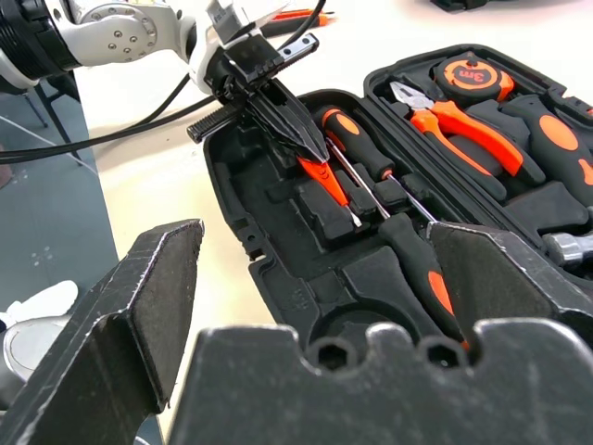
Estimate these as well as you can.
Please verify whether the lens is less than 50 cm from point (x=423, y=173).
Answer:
Yes
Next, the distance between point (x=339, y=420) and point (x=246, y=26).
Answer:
The vector from point (x=339, y=420) to point (x=246, y=26) has a length of 25.2 cm.
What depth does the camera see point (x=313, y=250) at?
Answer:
The depth of point (x=313, y=250) is 24.1 cm.
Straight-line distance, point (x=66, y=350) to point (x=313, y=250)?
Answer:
A string stretched from point (x=66, y=350) to point (x=313, y=250) would measure 19.3 cm.
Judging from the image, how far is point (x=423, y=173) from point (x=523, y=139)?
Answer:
The actual distance between point (x=423, y=173) and point (x=523, y=139) is close to 8.2 cm.
